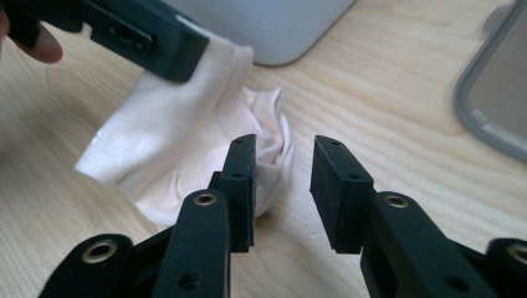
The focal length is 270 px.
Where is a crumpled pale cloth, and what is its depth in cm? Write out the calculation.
Position in the image: (187, 149)
Endpoints: (149, 220), (244, 86)
Size in pixels = √((244 − 149)² + (220 − 86)²) = 164 px
Actual size ≈ 7.3 cm
Distance from the camera = focal length × actual size / size in pixels = 270 × 7.3 / 164 = 12.0 cm
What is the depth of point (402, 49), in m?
0.198
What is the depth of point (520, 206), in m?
0.128
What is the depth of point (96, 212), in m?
0.144
